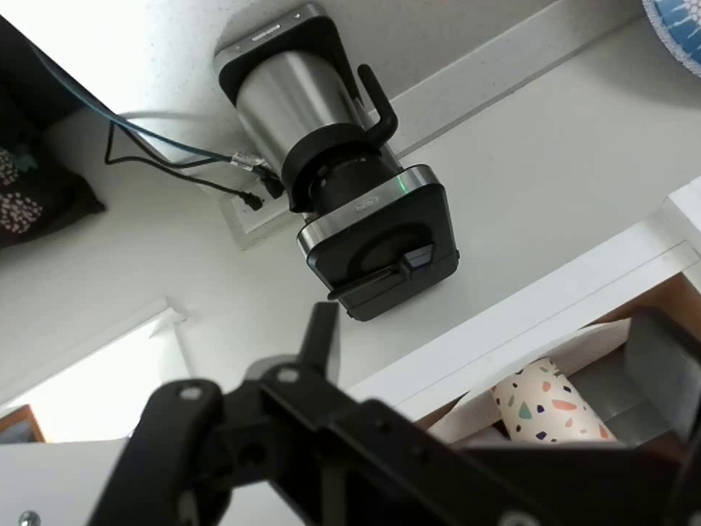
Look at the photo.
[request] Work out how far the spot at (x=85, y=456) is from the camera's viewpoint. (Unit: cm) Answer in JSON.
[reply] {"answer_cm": 27.9}
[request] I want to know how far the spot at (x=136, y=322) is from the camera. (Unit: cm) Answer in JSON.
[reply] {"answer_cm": 94.5}
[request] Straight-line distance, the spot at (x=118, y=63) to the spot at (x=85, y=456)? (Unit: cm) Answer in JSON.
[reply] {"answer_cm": 54.0}
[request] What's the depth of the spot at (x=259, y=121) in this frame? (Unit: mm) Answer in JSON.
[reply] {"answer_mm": 702}
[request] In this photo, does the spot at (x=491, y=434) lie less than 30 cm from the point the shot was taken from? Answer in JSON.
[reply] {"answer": false}
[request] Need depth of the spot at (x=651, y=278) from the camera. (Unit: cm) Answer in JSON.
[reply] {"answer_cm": 40.0}
